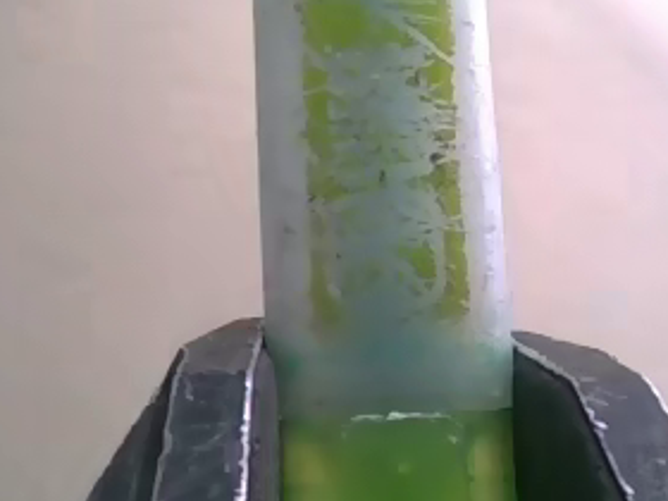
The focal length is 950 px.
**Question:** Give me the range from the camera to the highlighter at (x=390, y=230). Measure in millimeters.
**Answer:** about 89 millimetres

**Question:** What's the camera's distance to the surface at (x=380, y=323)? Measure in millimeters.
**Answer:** about 88 millimetres

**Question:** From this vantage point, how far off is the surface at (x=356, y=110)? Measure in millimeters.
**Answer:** about 92 millimetres

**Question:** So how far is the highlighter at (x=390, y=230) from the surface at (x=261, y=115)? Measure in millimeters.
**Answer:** about 18 millimetres

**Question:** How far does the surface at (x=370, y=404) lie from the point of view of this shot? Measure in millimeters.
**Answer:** about 87 millimetres

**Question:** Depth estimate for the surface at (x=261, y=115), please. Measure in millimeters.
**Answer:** about 95 millimetres

